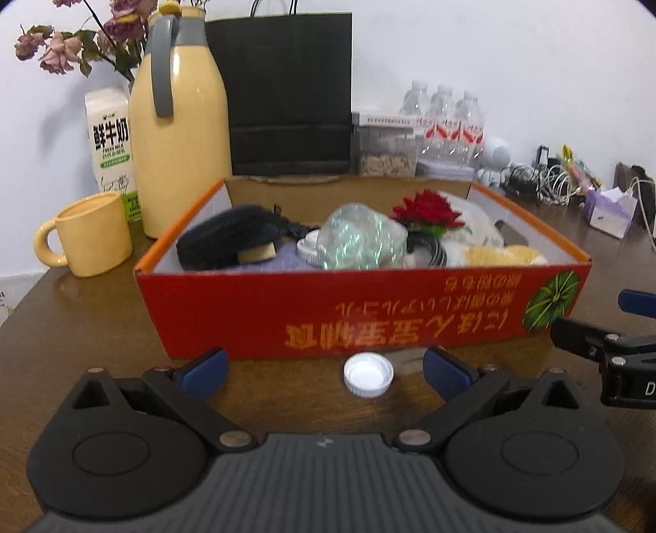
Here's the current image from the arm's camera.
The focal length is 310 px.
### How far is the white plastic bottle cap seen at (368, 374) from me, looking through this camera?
Maybe 18 cm.

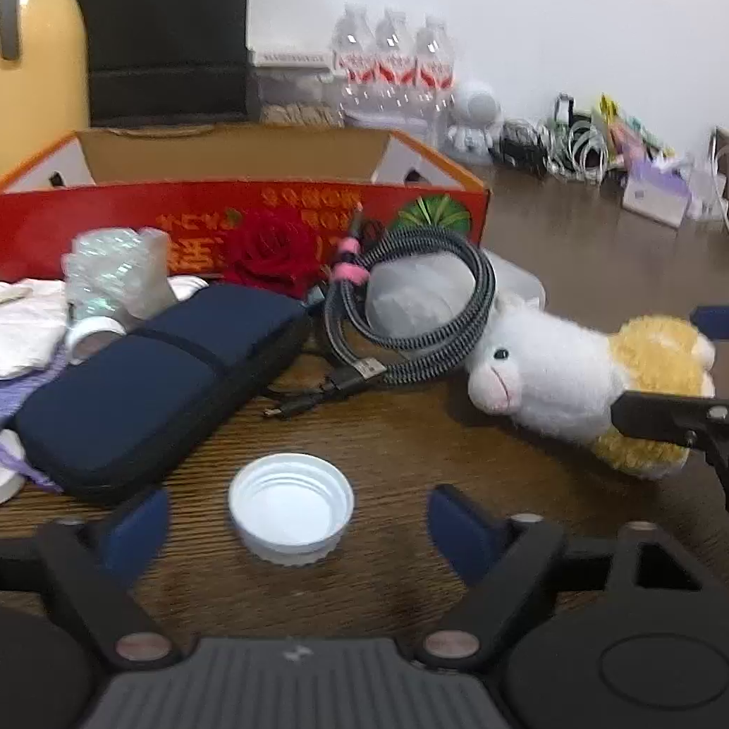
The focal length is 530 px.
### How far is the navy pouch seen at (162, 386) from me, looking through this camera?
Maybe 19 cm.

